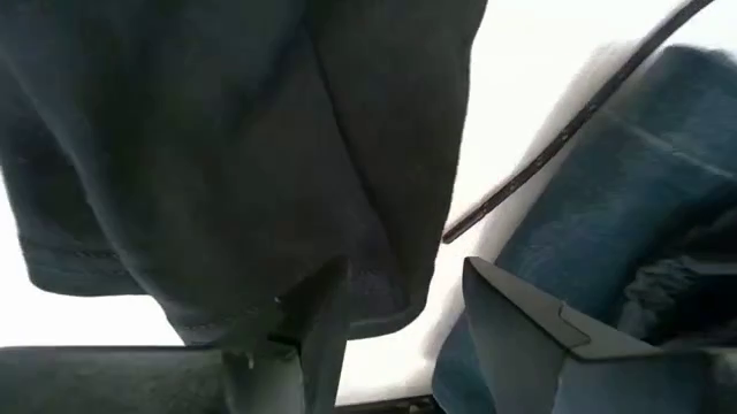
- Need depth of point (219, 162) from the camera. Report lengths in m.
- About 0.126m.
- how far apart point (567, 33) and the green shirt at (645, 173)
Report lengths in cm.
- About 5.9cm.
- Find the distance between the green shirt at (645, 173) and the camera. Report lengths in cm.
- About 13.7cm.
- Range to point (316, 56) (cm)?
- About 12.0cm.
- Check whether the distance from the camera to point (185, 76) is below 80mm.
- No.
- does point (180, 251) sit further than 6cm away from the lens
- Yes.
